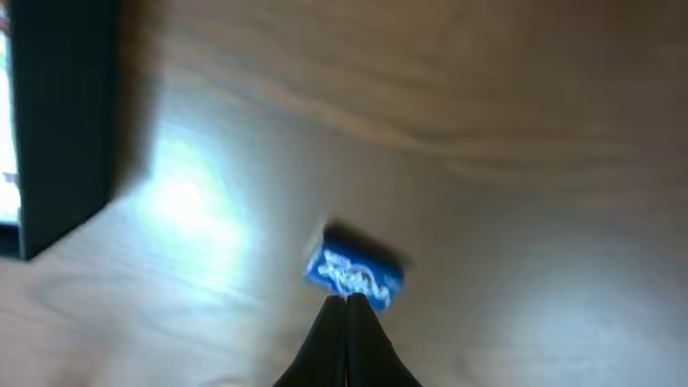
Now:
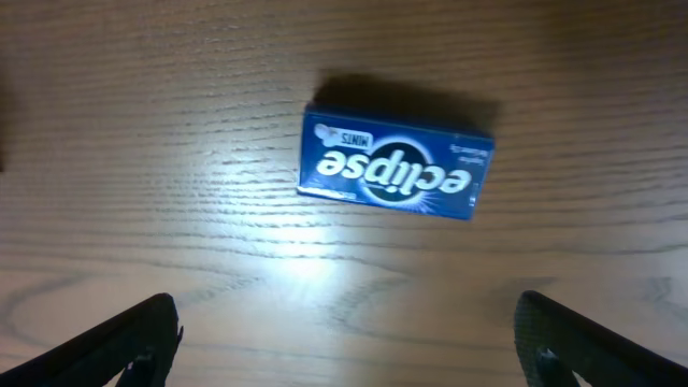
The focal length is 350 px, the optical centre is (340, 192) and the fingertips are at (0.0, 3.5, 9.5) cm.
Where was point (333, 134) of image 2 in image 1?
[332, 256]
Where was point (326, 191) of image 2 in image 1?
[318, 280]
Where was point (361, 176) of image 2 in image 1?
[338, 278]
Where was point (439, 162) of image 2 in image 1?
[376, 282]
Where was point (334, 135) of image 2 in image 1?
[332, 256]
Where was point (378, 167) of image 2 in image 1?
[347, 276]
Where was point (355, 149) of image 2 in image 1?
[339, 265]
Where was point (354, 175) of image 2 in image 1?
[334, 276]
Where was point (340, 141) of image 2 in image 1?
[334, 259]
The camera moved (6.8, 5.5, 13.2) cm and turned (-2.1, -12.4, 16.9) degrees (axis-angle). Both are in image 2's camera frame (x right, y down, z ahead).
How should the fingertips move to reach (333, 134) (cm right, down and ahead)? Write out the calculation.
Same point in image 1: (332, 256)
Lens distortion: small
With the camera's turn undone = (332, 256) rotated by (2.1, 12.4, -16.9) degrees = (425, 233)
Disparity in y = 233 - 134 = 99 px
Pixels from centre = 233 - 192 = 41 px
Depth = (focal length * move down - pixels from centre * move ahead) / disparity = (350 * 5.5 - 41 * 13.2) / 99 = (1925 - 541.2) / 99 = 1383.8 / 99 = 14.0 cm
Right of the camera = (x - centre x) * depth / focal length = (333 - 340) * 14.0 / 350 = -0.3 cm
Down from the camera = (y - centre y) * depth / focal length = (134 - 192) * 14.0 / 350 = -2.3 cm
From the fingertips = (right, down, depth) - fingertips = (-0.3, -2.3, 14.0) - (0.0, 3.5, 9.5) = (-0.3, -5.8, 4.5) cm
Is that point where the fingertips would close? no
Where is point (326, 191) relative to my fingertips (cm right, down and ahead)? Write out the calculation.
Same point in image 1: (318, 280)
Lens distortion: small
With the camera's turn undone = (318, 280) rotated by (2.1, 12.4, -16.9) degrees = (418, 259)
Disparity in x = 418 - 326 = 92 px
Pixels from centre = 418 - 340 = 78 px
Depth = (focal length * move right - pixels from centre * move ahead) / disparity = (350 * 6.8 - 78 * 13.2) / 92 = (2380 - 1029.6) / 92 = 1350.4 / 92 = 14.7 cm
Right of the camera = (x - centre x) * depth / focal length = (326 - 340) * 14.7 / 350 = -0.6 cm
Down from the camera = (y - centre y) * depth / focal length = (191 - 192) * 14.7 / 350 = 0.0 cm
From the fingertips = (right, down, depth) - fingertips = (-0.6, 0.0, 14.7) - (0.0, 3.5, 9.5) = (-0.6, -3.5, 5.2) cm
Is that point where the fingertips would close? no
